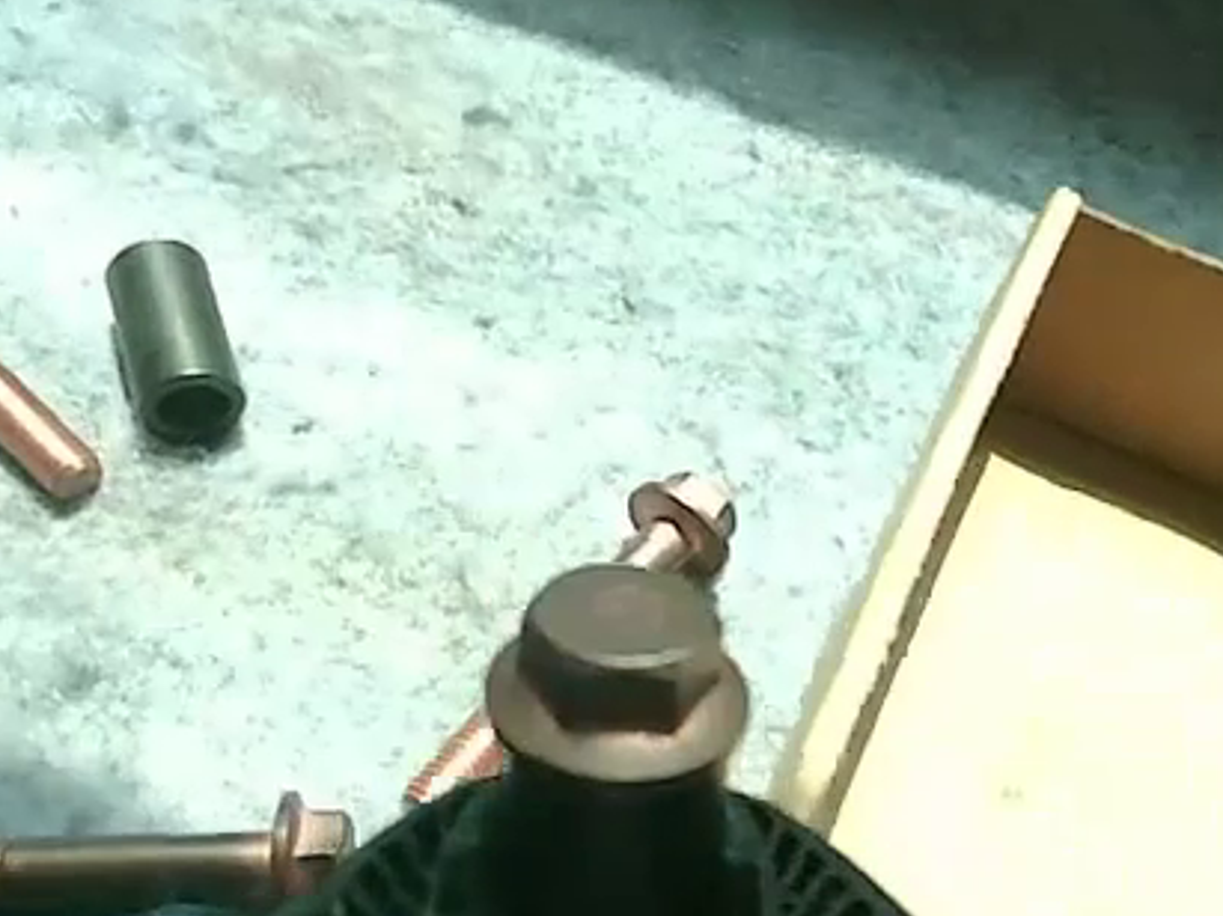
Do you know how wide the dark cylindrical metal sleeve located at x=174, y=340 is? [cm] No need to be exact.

That'd be about 2 centimeters.

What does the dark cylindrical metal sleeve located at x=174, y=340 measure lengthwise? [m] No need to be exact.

Roughly 0.04 meters.

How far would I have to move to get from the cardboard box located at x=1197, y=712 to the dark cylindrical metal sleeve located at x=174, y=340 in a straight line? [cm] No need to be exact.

roughly 19 centimeters

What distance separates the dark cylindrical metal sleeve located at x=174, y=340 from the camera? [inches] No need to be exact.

9 inches from the camera.

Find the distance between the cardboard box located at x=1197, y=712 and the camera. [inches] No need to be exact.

Somewhere near 10 inches.

